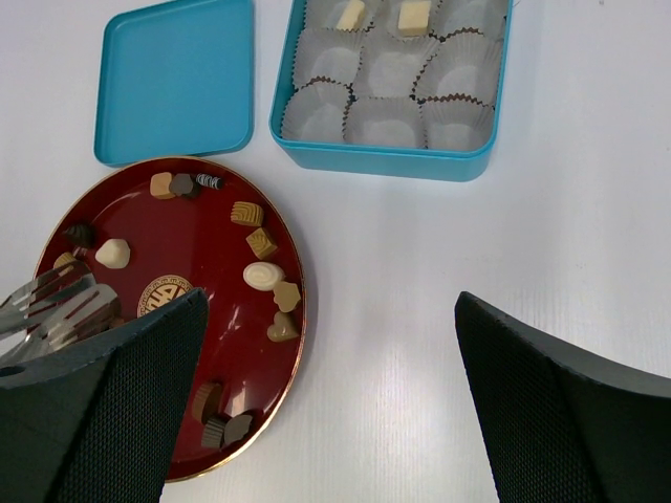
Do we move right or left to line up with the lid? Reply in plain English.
From the hand's current position, the lid is to the left.
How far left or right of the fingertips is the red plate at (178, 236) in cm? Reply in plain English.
For the fingers to line up with the red plate, the hand should shift 15.8 centimeters to the left.
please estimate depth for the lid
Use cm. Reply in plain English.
The depth at the lid is 44.6 centimeters.
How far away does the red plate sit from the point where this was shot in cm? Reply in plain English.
The red plate sits 41.3 centimeters from the camera.
